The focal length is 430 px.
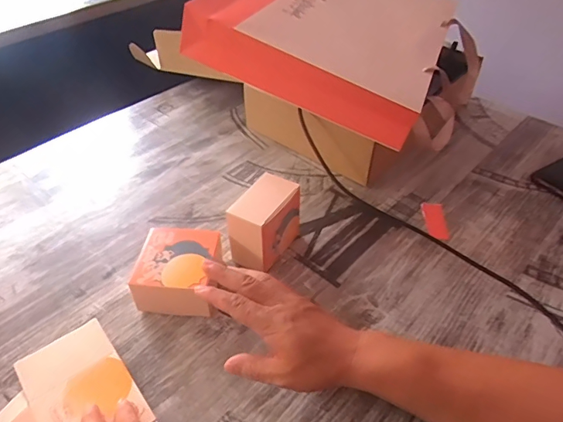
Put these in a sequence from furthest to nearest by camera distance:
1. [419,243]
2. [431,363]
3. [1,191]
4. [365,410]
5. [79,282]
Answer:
1. [1,191]
2. [419,243]
3. [79,282]
4. [365,410]
5. [431,363]

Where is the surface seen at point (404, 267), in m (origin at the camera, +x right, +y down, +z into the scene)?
(0.153, 0.070, 0.544)

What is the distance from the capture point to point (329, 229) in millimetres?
589

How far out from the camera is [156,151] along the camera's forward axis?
716 millimetres

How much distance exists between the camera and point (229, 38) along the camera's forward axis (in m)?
0.574

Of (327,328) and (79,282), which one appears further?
(79,282)

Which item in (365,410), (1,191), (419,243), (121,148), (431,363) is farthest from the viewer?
(121,148)

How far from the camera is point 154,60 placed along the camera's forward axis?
0.880 m

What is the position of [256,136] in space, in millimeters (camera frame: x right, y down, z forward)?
(-44, -131, 756)

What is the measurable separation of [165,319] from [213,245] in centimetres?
10.0

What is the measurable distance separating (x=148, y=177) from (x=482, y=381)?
1.734ft

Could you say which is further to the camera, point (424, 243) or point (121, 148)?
point (121, 148)

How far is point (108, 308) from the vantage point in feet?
1.617

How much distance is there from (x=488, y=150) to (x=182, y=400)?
61.3 centimetres

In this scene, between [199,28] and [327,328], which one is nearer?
[327,328]

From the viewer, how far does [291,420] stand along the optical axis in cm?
40.6

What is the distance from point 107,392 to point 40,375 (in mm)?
74

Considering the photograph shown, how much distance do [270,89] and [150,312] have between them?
13.32 inches

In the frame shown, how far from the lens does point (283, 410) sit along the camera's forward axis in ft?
1.355

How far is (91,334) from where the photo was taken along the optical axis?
0.440 meters

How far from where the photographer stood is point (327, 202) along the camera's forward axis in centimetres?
63.1

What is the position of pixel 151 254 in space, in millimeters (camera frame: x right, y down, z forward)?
(-147, 50, 483)

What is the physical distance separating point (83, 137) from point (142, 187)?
196 millimetres
